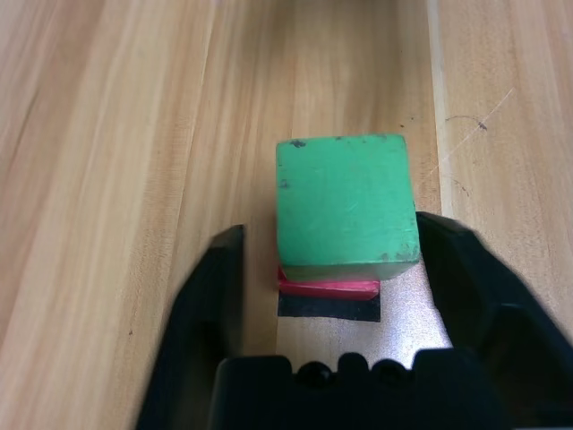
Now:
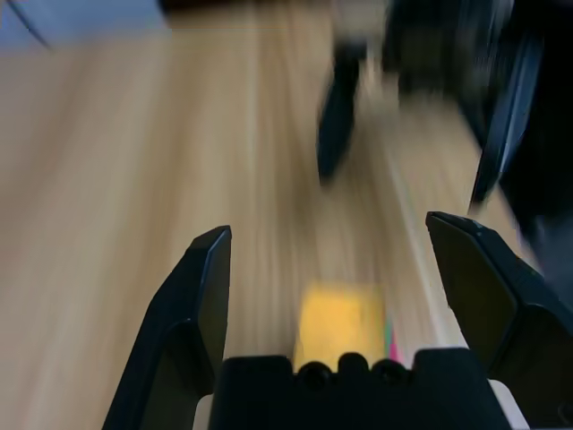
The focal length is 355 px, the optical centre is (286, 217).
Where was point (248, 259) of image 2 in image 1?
[206, 66]
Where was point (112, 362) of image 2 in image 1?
[1, 185]
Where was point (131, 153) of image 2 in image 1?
out of view
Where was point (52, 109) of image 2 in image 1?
out of view
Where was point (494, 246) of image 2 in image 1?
on the gripper
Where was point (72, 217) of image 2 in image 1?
out of view
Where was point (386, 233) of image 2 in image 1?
[418, 48]
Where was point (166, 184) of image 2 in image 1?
out of view
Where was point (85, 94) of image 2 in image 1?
out of view
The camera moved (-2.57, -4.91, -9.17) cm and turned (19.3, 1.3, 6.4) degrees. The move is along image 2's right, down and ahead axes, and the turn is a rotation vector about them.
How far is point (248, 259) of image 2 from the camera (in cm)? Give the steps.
In image 1: (206, 66)
Lens distortion: small
With the camera's turn undone = (206, 66) rotated by (-19.3, -1.3, -6.4) degrees = (195, 202)
Parallax in y = 202 - 259 = -57 px
Pixels from centre = 202 - 217 = -15 px
Depth = (focal length * move down - pixels from centre * move ahead) / parallax = (355 * (-4.91) - (-15) * (-9.17)) / (-57) = (-1743.05 - 137.55) / (-57) = -1880.6 / (-57) = 33.0 cm
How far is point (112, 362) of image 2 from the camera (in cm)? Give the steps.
In image 1: (1, 185)
Lens distortion: small
With the camera's turn undone = (1, 185) rotated by (-19.3, -1.3, -6.4) degrees = (-20, 342)
Parallax in x = -20 - 112 = -132 px
Pixels from centre = -20 - 286 = -306 px
Depth = (focal length * move right - pixels from centre * move ahead) / parallax = (355 * (-2.57) - (-306) * (-9.17)) / (-132) = (-912.35 - 2806.02) / (-132) = -3718.37 / (-132) = 28.2 cm
